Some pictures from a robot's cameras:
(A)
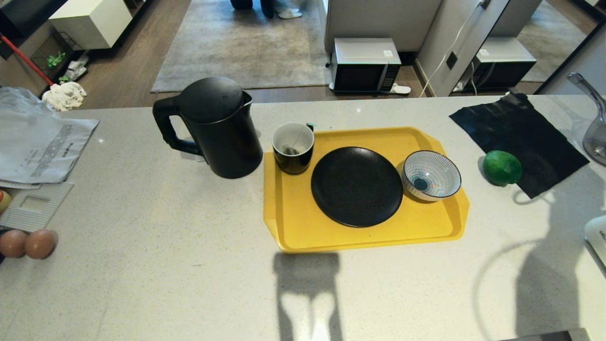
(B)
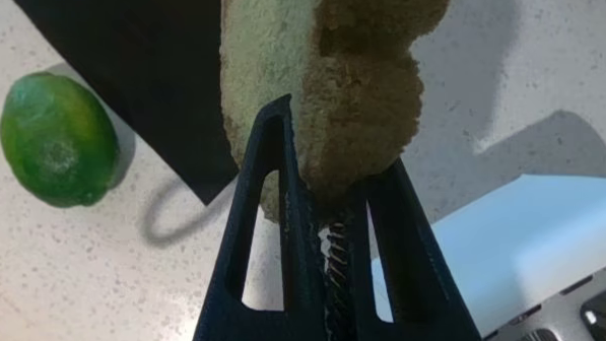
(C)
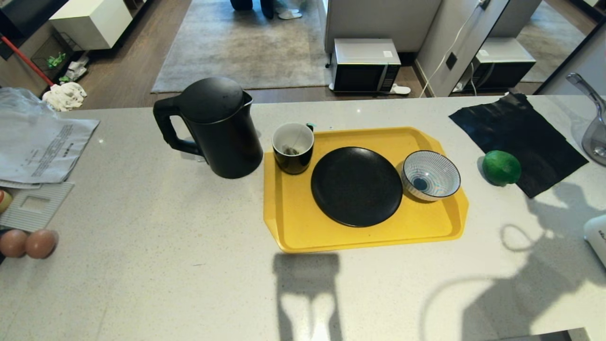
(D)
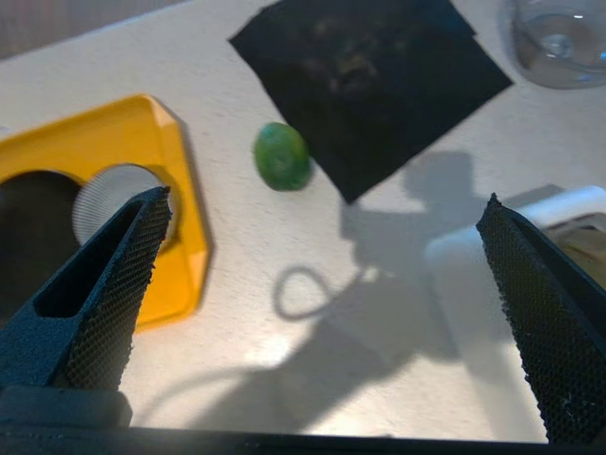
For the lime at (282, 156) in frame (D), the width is 6.1 centimeters.
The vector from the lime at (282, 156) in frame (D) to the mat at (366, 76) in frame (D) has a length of 15.2 centimeters.
